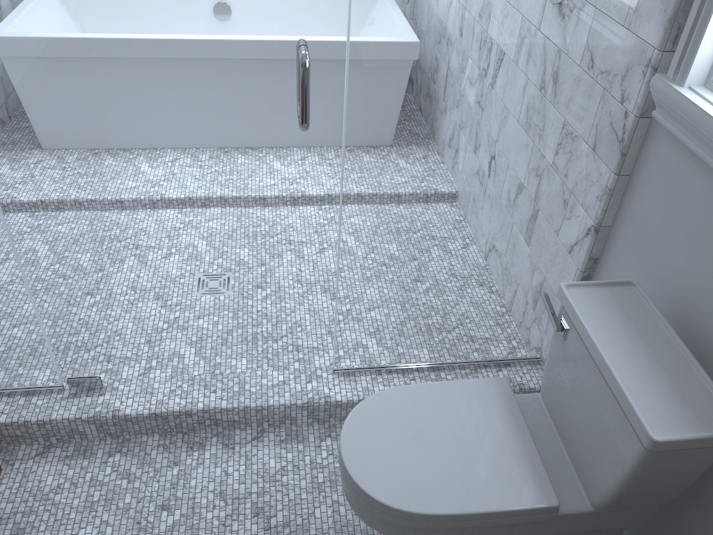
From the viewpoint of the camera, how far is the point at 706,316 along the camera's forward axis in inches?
53.1

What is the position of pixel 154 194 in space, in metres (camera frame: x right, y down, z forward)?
(-1.26, -0.45, 3.85)

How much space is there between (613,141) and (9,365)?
3783mm

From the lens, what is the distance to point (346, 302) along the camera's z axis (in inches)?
145

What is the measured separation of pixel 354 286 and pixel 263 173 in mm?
1030

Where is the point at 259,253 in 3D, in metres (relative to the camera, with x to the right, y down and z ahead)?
(-0.58, -0.08, 3.69)

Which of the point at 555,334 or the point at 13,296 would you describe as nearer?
the point at 555,334

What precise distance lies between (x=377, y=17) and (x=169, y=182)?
224 cm

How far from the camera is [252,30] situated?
190 inches

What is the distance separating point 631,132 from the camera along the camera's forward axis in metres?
1.54

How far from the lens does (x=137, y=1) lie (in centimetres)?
463

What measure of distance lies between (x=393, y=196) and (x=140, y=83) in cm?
185

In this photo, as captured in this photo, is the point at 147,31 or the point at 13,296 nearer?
the point at 13,296

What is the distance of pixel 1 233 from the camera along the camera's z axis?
12.3 ft

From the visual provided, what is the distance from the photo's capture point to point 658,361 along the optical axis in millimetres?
1267

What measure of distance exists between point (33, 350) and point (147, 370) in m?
0.65

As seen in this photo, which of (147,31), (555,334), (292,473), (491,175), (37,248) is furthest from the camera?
(147,31)

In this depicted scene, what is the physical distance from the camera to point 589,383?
1.34 m

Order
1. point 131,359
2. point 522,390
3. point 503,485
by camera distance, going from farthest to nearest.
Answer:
point 131,359, point 522,390, point 503,485

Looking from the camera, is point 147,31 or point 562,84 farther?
point 147,31

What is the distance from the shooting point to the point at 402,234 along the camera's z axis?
415cm

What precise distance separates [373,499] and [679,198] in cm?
97

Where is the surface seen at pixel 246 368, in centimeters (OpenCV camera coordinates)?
(-60, 54, 334)
